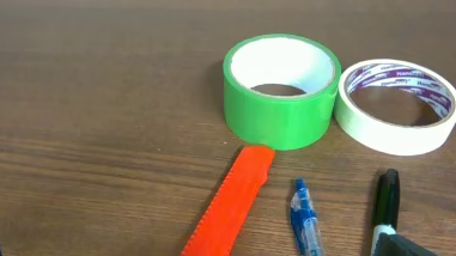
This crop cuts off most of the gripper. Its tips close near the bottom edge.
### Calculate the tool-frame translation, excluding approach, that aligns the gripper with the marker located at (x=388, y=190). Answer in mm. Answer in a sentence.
Move 131 mm right and 86 mm down.

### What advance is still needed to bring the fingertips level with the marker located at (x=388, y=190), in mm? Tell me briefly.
143 mm along the approach axis.

